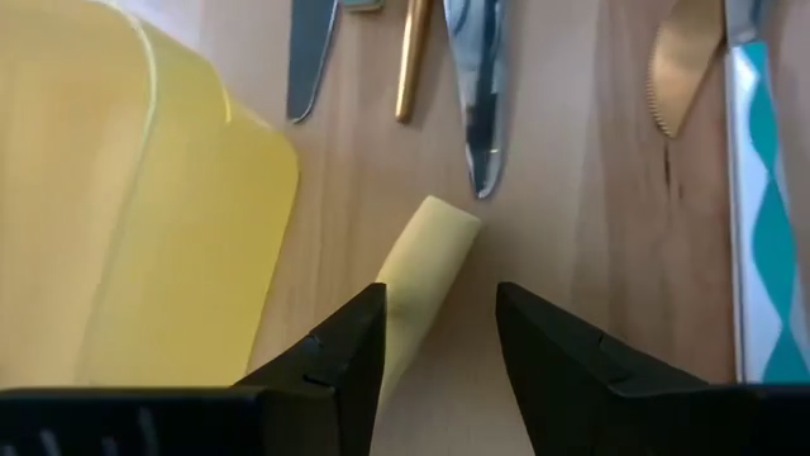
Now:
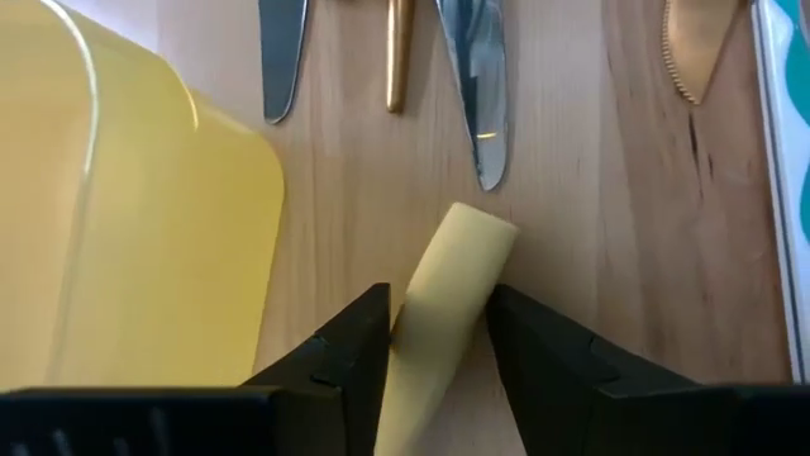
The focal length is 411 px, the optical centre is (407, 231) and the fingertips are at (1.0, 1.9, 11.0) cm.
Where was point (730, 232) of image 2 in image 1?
[693, 255]
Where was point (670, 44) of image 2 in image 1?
[653, 82]
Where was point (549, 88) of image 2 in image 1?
[544, 111]
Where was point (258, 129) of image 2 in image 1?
[281, 129]
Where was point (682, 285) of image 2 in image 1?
[646, 296]
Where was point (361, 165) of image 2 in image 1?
[368, 167]
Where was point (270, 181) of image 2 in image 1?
[285, 177]
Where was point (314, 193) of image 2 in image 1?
[325, 187]
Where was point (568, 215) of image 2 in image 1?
[551, 226]
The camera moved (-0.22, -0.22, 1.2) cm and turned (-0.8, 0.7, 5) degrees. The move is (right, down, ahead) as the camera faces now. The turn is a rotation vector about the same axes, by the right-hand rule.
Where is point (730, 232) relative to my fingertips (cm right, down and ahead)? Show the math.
Match in image 1: (693, 255)
Lens distortion: small
Corrected for the turn = (693, 255) rotated by (0.8, -0.7, -5) degrees = (686, 225)
Shift in x = 686 − 730 = -44 px
Pixels from centre = 686 − 407 = 279 px
Depth = (focal length × move right − pixels from centre × move ahead) / shift = (411 × (-0.22) − 279 × 1.2) / (-44) = (-90.42 − 334.8) / (-44) = -425.22 / (-44) = 9.7 cm
Right of the camera = (x − centre x) × depth / focal length = (730 − 407) × 9.7 / 411 = 7.6 cm
Down from the camera = (y − centre y) × depth / focal length = (232 − 231) × 9.7 / 411 = 0.0 cm
Offset = (right, down, depth) − fingertips = (7.6, 0.0, 9.7) − (1.0, 1.9, 11.0) = (6.6, -1.9, -1.3) cm
Would the fingertips close on that exact spot? no
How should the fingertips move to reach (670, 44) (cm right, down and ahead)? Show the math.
Match in image 1: (653, 82)
Lens distortion: small
Corrected for the turn = (653, 82) rotated by (0.8, -0.7, -5) degrees = (633, 56)
Shift in x = 633 − 670 = -37 px
Pixels from centre = 633 − 407 = 226 px
Depth = (focal length × move right − pixels from centre × move ahead) / shift = (411 × (-0.22) − 226 × 1.2) / (-37) = (-90.42 − 271.2) / (-37) = -361.62 / (-37) = 9.8 cm
Right of the camera = (x − centre x) × depth / focal length = (670 − 407) × 9.8 / 411 = 6.3 cm
Down from the camera = (y − centre y) × depth / focal length = (44 − 231) × 9.8 / 411 = -4.5 cm
Offset = (right, down, depth) − fingertips = (6.3, -4.5, 9.8) − (1.0, 1.9, 11.0) = (5.3, -6.4, -1.2) cm
Would the fingertips close on that exact spot? no
